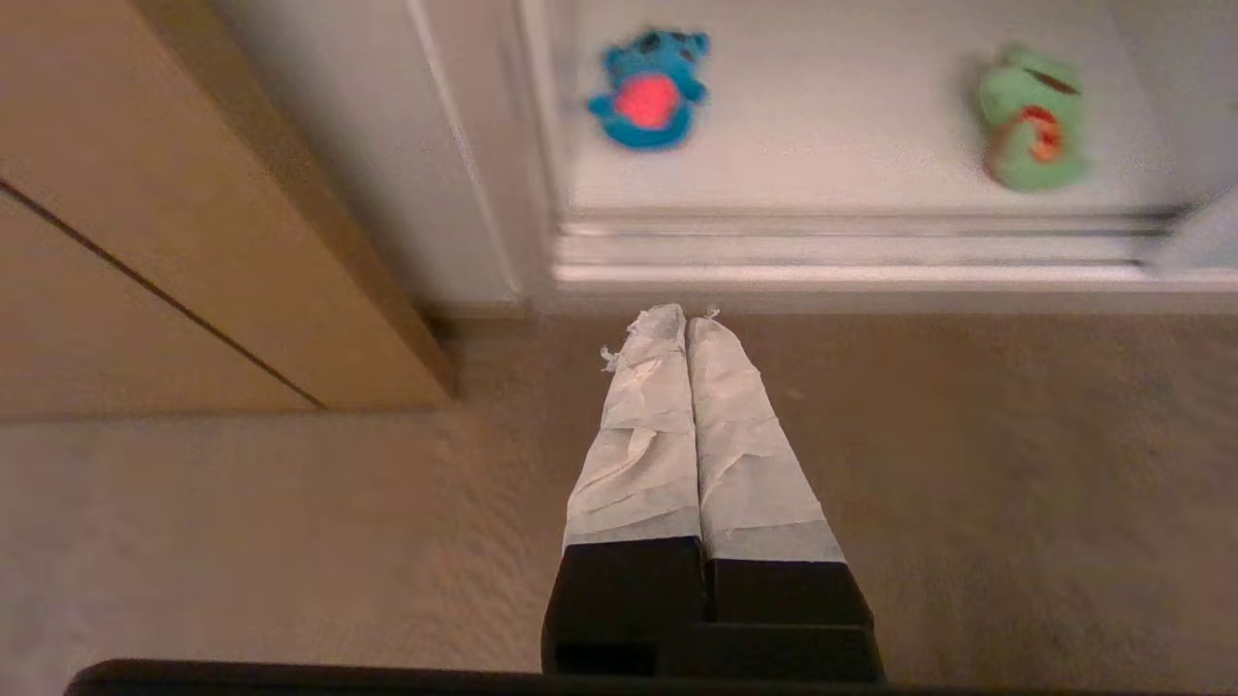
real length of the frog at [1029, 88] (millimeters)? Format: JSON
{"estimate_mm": 176}
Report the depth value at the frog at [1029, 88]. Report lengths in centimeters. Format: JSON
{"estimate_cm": 72.5}
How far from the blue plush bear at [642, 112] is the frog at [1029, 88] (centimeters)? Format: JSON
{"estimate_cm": 45.1}
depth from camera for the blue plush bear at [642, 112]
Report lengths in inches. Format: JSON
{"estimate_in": 29.2}
